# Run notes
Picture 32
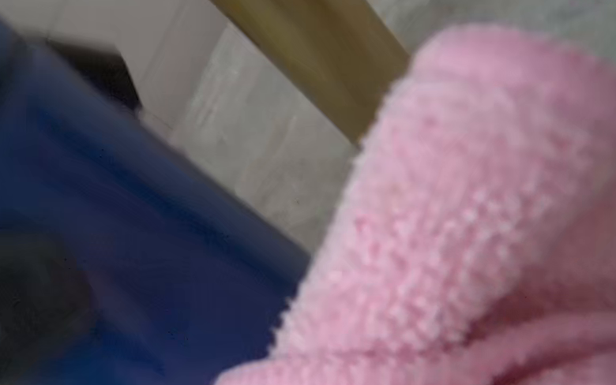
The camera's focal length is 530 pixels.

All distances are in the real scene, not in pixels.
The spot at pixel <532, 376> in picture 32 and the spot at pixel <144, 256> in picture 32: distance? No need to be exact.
7 centimetres.
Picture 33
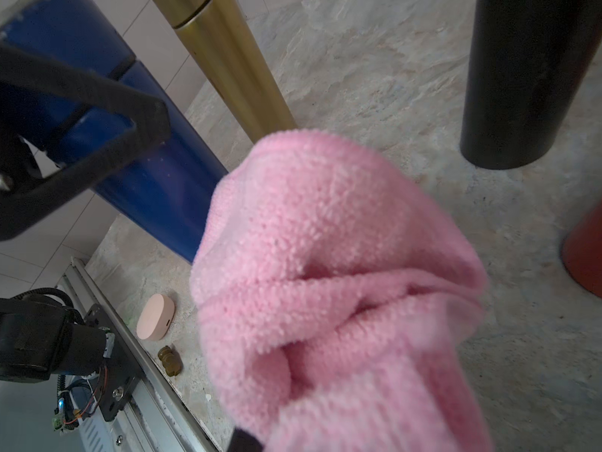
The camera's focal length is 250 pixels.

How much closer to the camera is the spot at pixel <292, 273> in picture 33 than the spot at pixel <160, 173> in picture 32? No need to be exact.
5 centimetres.
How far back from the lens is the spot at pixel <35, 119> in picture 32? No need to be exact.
9 centimetres.
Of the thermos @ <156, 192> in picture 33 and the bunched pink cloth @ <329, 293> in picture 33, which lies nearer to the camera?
The bunched pink cloth.
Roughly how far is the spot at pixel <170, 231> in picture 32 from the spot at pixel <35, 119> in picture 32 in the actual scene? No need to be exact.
3 centimetres.
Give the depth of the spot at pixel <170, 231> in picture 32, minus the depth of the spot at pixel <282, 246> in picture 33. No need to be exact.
5 centimetres.
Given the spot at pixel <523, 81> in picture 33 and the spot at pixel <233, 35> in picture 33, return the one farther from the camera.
The spot at pixel <233, 35> in picture 33.
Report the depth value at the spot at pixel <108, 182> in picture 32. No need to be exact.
10 centimetres.
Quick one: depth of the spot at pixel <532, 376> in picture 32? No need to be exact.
6 centimetres.
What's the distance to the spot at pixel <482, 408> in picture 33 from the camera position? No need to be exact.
19 centimetres.
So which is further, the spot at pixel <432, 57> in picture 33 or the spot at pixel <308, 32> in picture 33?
The spot at pixel <308, 32> in picture 33.
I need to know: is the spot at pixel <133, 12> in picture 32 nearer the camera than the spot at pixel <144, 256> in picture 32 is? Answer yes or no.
No.
